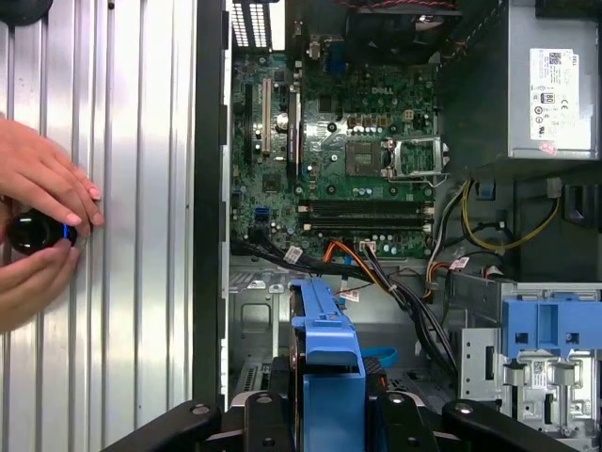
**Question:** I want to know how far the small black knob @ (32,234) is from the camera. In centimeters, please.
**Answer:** That's 40.8 cm.

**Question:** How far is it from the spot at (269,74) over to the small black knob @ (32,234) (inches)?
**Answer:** Around 12.7 in.

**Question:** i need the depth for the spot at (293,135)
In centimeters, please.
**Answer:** About 38.7 cm from the camera.

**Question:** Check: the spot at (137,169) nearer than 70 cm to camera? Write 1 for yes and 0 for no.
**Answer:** 1

